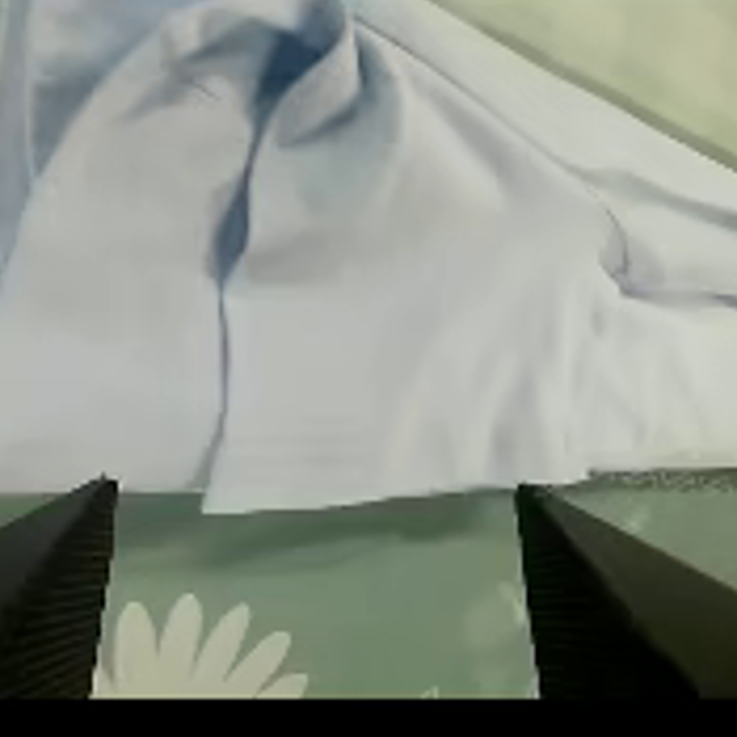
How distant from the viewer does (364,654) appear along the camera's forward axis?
0.370 metres

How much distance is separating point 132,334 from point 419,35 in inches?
5.83

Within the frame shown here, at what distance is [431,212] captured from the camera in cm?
36.8

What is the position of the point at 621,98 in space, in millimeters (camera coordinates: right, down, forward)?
(107, -114, 431)

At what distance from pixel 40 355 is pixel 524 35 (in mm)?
223

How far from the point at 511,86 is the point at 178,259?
158mm

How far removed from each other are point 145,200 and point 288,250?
0.054 meters

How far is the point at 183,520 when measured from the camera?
0.315 meters

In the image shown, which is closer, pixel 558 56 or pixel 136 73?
pixel 136 73

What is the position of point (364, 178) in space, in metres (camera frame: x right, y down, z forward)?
(-0.001, -0.065, 0.345)

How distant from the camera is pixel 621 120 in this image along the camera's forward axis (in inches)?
16.98

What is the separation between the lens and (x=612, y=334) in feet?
1.469

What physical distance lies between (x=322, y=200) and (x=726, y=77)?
246 millimetres

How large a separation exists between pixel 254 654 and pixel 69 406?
0.110 m

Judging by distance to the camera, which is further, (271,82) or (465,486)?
(465,486)

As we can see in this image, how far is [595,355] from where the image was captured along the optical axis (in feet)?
1.451

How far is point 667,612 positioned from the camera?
8.6cm

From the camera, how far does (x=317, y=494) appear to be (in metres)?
0.349

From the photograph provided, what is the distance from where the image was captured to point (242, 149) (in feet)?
1.022

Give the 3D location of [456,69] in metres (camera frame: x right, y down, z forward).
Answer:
(0.032, -0.108, 0.366)
